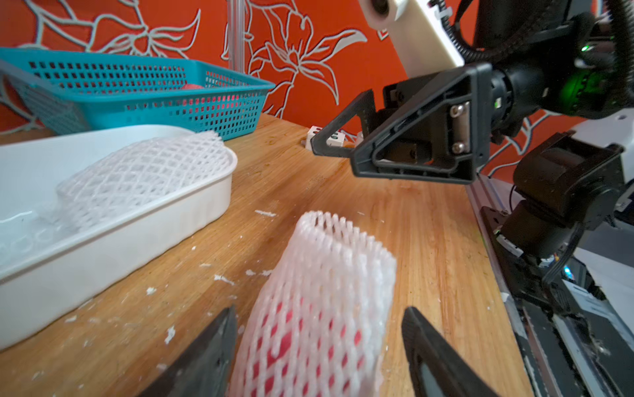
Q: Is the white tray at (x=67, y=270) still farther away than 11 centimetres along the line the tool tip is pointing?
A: No
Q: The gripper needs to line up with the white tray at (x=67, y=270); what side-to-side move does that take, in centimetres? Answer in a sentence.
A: The lateral move that lines the hand up with the white tray at (x=67, y=270) is 16.6 centimetres left.
